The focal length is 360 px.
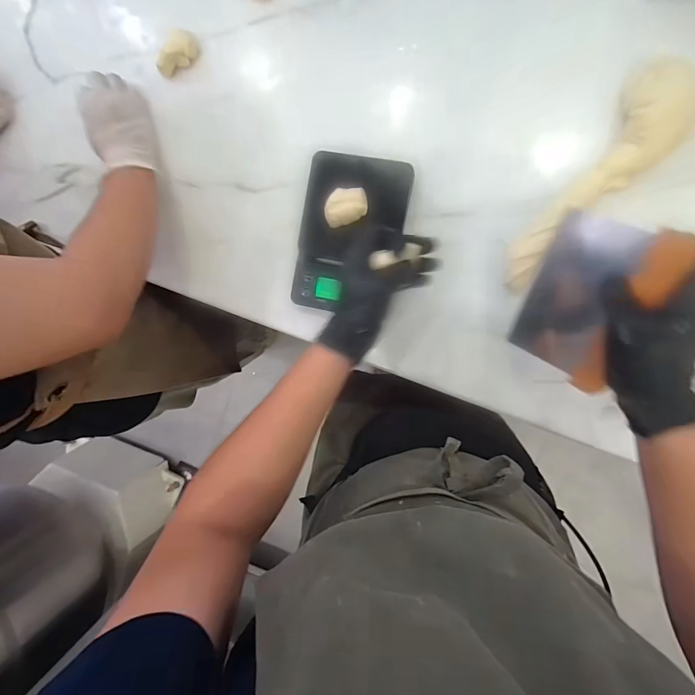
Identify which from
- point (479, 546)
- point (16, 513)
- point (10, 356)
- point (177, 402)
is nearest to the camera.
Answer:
point (479, 546)

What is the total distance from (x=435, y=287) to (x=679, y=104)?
0.306 meters

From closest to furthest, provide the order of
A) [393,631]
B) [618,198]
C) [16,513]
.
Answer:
[393,631] < [618,198] < [16,513]

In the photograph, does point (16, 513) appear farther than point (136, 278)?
Yes

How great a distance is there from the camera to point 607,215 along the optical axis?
0.424 m

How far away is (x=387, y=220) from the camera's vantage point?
0.439 m

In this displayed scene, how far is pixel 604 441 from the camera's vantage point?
420mm

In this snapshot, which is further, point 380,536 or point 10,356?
point 10,356

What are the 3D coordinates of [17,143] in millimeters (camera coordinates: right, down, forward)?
(-483, -298, 528)

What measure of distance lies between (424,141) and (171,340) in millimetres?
475

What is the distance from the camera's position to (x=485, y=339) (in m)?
0.453

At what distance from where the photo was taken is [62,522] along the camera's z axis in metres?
1.150

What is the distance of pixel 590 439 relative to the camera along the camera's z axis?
16.99 inches

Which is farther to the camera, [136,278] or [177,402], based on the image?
[177,402]

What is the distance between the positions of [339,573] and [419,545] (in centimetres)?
6.8

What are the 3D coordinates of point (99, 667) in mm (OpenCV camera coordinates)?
(-140, 181, 204)

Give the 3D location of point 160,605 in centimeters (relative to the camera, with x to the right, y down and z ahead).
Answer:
(-12.7, 17.4, 24.4)

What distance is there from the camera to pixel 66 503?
117.5 cm

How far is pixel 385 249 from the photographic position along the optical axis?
36.5 cm

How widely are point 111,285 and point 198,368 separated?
278 millimetres

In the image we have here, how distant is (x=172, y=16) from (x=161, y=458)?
4.195 ft

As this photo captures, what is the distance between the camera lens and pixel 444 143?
1.512 ft

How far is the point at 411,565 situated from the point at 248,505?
158 mm
